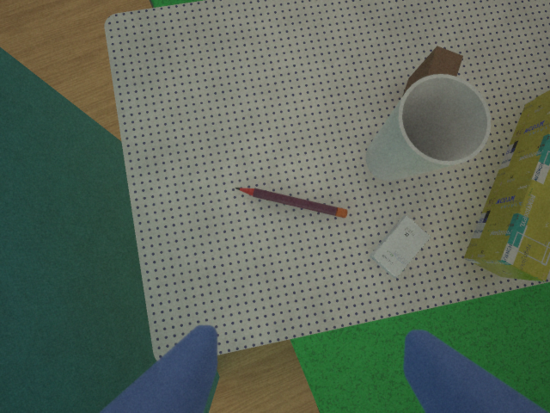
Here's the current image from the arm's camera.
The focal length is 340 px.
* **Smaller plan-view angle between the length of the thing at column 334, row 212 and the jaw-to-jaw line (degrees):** 12 deg
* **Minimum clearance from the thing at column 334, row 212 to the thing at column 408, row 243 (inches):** 1.8 inches
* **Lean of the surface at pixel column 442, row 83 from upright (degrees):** 5 deg
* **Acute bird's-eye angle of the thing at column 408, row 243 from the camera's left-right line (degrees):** 48 deg
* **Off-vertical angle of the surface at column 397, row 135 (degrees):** 5 deg
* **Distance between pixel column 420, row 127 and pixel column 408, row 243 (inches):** 4.6 inches
